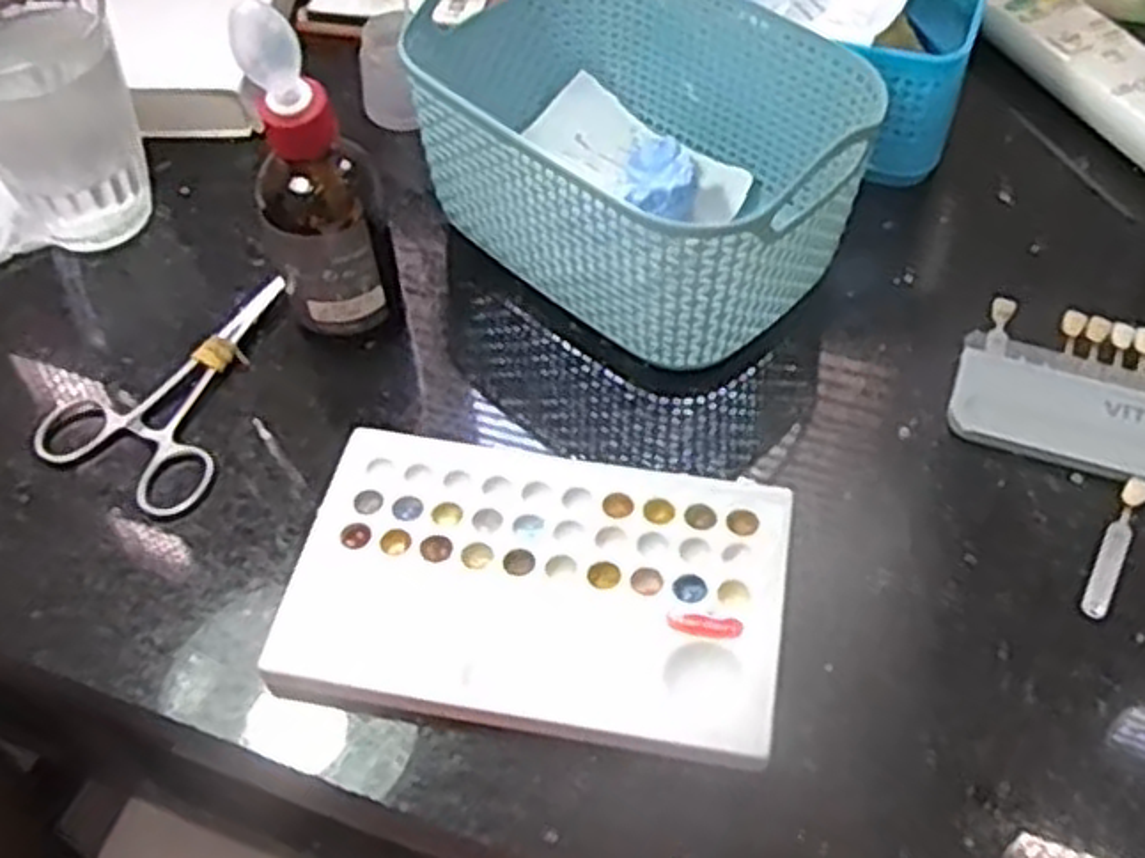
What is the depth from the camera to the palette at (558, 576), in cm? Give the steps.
Edges: (293, 566), (781, 641)
Actual size parallel to the image plane: about 15.8 cm
Size in pixels = sqrt((781 - 293)^2 + (641 - 566)^2) = 494 px
Focal length: about 1110 px
Distance = focal length * actual size / size in pixels = 1110 * 15.8 / 494 = 35.5 cm
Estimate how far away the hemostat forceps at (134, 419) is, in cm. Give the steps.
Edges: (32, 445), (291, 289)
Actual size parallel to the image plane: about 11.2 cm
Size in pixels = sqrt((291 - 32)^2 + (445 - 289)^2) = 302 px
Distance = focal length * actual size / size in pixels = 1110 * 11.2 / 302 = 41.2 cm
